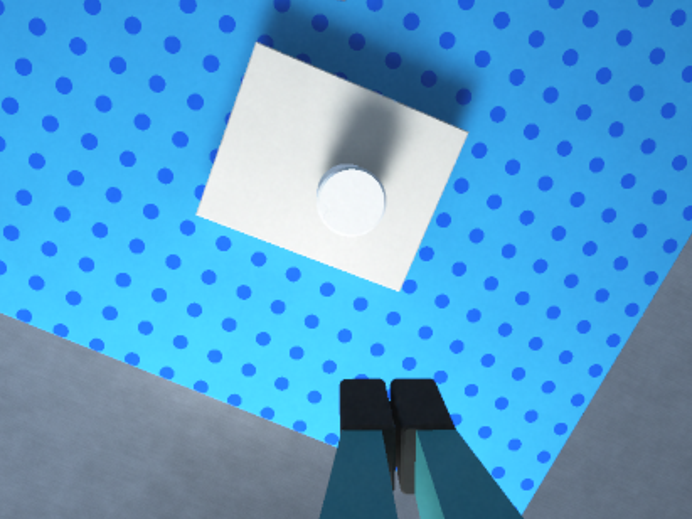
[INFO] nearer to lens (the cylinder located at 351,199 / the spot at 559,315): cylinder located at 351,199
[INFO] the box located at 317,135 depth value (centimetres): 25.8
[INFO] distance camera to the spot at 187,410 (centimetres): 101.0
